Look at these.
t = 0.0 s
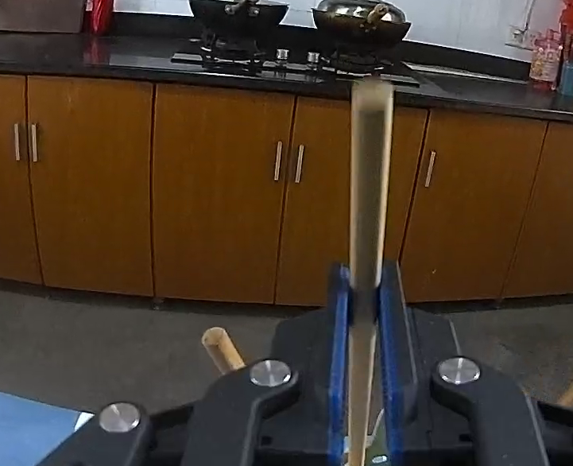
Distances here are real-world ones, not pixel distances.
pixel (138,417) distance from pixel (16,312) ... 1.6 m
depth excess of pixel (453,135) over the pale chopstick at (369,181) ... 1.3 m
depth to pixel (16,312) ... 1.4 m
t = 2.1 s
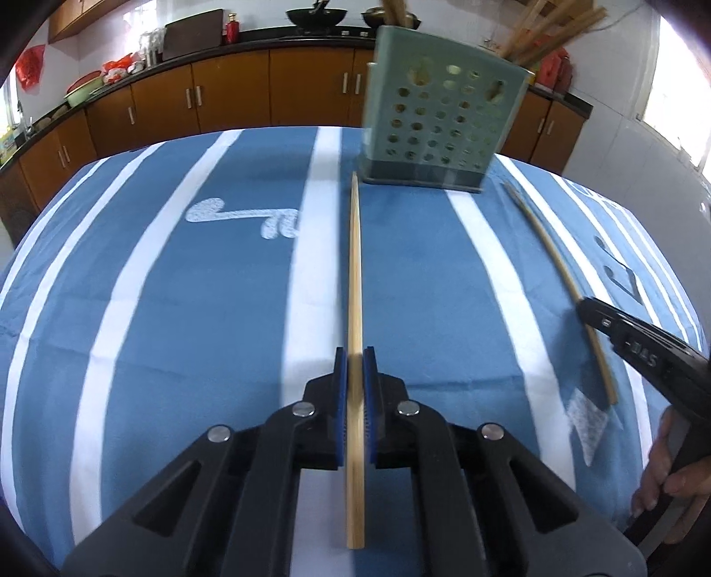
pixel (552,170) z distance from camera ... 1.4 m
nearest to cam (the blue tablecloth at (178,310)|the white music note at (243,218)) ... The blue tablecloth
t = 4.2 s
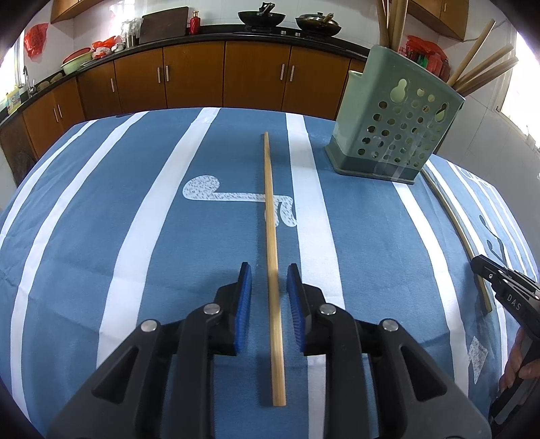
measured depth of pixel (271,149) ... 0.2 m
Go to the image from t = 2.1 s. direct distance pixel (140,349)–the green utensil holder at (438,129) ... 0.3 m
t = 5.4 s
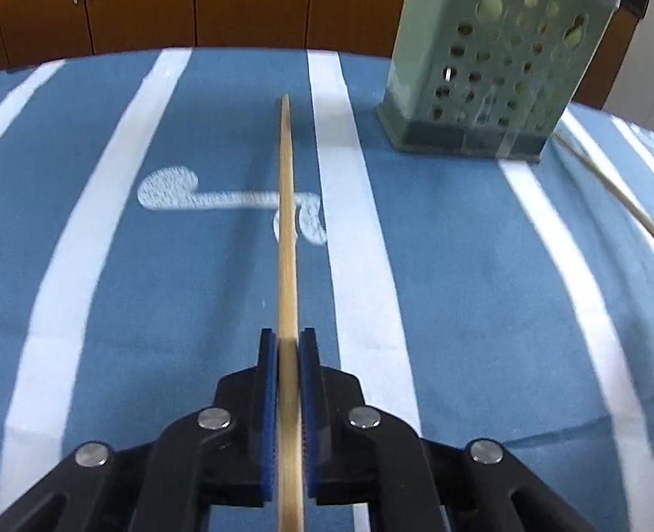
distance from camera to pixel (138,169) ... 0.2 m
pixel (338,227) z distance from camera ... 0.2 m
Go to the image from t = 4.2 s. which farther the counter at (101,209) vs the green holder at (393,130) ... The green holder
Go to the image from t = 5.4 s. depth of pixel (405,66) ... 0.2 m
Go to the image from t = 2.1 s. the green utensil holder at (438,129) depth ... 0.2 m
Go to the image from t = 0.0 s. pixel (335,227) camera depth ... 1.5 m
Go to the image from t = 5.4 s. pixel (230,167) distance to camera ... 0.2 m
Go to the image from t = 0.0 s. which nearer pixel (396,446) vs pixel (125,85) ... Pixel (396,446)
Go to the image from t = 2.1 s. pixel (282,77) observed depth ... 0.9 m
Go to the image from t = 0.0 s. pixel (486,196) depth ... 1.4 m
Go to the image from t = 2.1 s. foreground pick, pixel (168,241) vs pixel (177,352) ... Pixel (177,352)
